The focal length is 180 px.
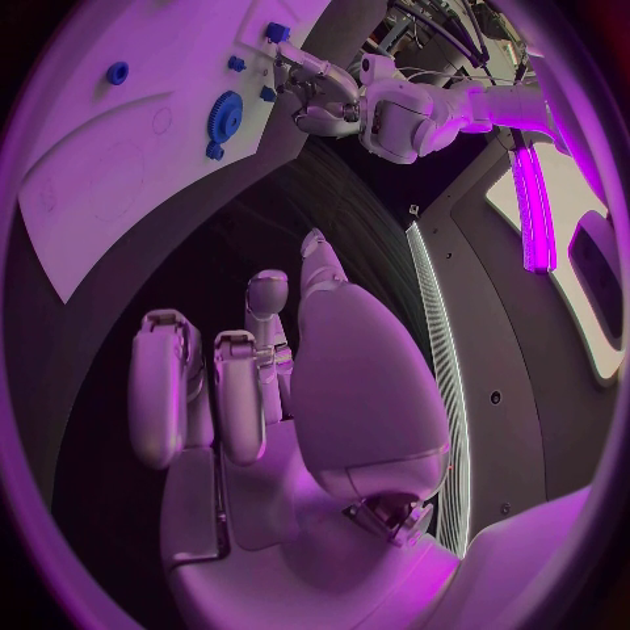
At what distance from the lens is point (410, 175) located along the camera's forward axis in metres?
2.129

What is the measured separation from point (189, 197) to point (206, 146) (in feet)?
0.245

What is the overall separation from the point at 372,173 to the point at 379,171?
128 millimetres

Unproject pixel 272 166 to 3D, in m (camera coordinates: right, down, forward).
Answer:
(-0.117, -0.376, 0.478)

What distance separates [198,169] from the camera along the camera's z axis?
0.193m

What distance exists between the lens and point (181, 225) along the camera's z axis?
0.780ft

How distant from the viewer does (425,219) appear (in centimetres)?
220.9

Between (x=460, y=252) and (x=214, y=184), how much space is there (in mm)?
2163

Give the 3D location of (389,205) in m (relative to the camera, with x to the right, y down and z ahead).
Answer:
(1.264, -1.388, 2.444)

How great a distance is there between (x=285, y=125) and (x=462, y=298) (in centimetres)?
171.2

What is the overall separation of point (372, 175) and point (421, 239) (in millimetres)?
1070

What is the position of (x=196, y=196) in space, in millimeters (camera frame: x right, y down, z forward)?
(-189, -158, 235)

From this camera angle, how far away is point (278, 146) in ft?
1.373

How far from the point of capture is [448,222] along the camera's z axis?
1755 millimetres

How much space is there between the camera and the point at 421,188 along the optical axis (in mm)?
2173

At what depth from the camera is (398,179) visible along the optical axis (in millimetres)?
2211

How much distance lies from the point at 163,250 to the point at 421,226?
9.751 feet

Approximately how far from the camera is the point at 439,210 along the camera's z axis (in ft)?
6.603
